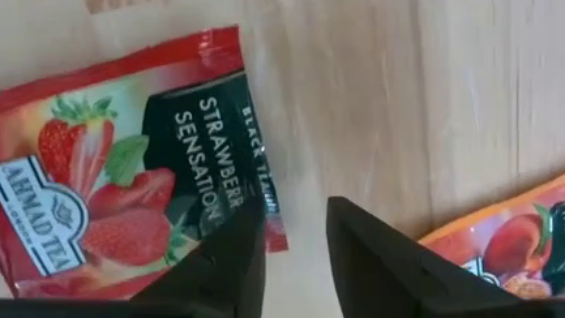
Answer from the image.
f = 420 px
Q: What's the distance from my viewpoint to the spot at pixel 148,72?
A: About 95mm
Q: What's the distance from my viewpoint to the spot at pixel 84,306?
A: About 35mm
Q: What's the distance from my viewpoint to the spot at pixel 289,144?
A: About 119mm
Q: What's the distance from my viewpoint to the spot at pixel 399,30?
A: About 114mm
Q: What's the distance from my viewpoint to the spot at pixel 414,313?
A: About 63mm
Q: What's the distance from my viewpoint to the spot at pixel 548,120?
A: About 139mm
